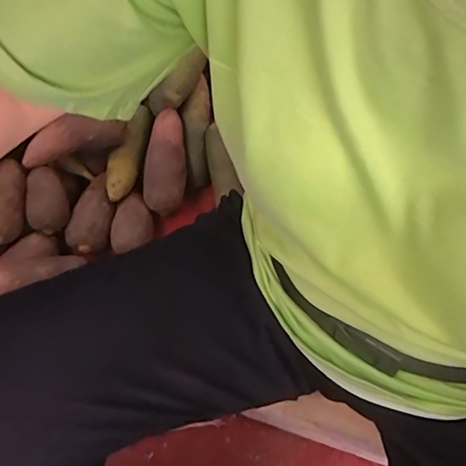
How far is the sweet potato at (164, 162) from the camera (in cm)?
86.2
